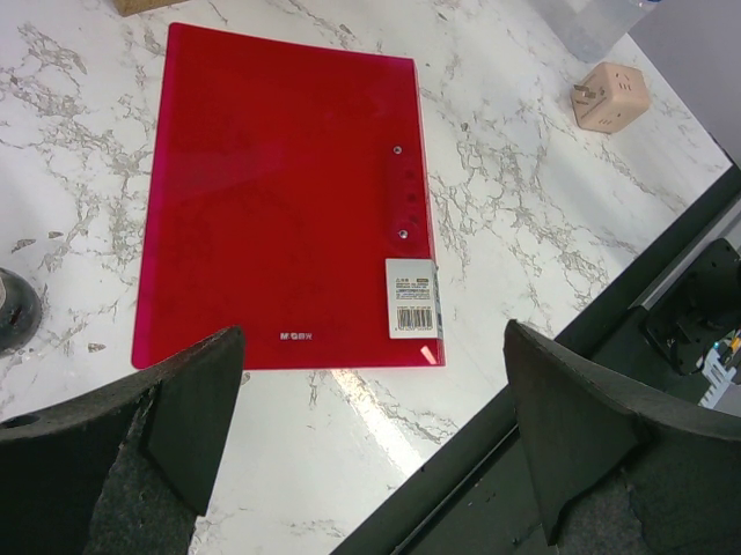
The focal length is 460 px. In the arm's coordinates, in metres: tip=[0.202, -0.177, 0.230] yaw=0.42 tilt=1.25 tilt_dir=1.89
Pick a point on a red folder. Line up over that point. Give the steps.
Red folder: at (277, 197)
Where the gripper would land: (290, 401)
Gap right in the image ≈ -0.022 m
Gap up in the image ≈ 0.169 m
Image right, in the arm's axes = (cos(yaw), sin(yaw)) = (cos(0.42), sin(0.42)) = (0.913, 0.408)
Image up, in the arm's axes = (-sin(yaw), cos(yaw)) = (-0.408, 0.913)
Move = gap right × image right + gap up × image up = -0.022 × (0.913, 0.408) + 0.169 × (-0.408, 0.913) = (-0.089, 0.145) m
New position = tip + move = (0.202, -0.177) + (-0.089, 0.145) = (0.113, -0.032) m
Length of the move = √((-0.089)² + 0.145²) = 0.170 m
Lined up before the move (within 0.02 m)? 0.170 ≥ 0.02, so no
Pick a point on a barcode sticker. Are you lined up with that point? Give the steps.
Barcode sticker: at (412, 300)
Where the gripper would land: (290, 401)
Gap right in the image ≈ 0.097 m
Gap up in the image ≈ 0.086 m
Image right, in the arm's axes = (cos(yaw), sin(yaw)) = (cos(0.42), sin(0.42)) = (0.913, 0.408)
Image up, in the arm's axes = (-sin(yaw), cos(yaw)) = (-0.408, 0.913)
Move = gap right × image right + gap up × image up = 0.097 × (0.913, 0.408) + 0.086 × (-0.408, 0.913) = (0.053, 0.118) m
New position = tip + move = (0.202, -0.177) + (0.053, 0.118) = (0.255, -0.059) m
Length of the move = √(0.053² + 0.118²) = 0.129 m
Lined up (within 0.02 m)? 0.129 ≥ 0.02, so no
